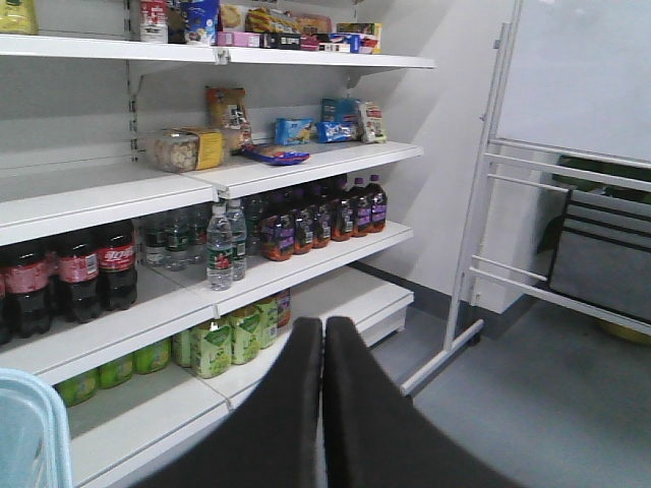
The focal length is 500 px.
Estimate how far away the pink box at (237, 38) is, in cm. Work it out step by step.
Real size ≈ 9.8 cm
Edge pixels: (218, 38), (259, 40)
Apparent size = √((259 - 218)² + (40 - 38)²) = 41 px
Distance from the camera = focal length · real size / apparent size = 500 · 9.8 / 41 = 119.5 cm
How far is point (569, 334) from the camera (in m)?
2.06
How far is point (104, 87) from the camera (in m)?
1.24
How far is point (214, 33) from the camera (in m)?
1.17
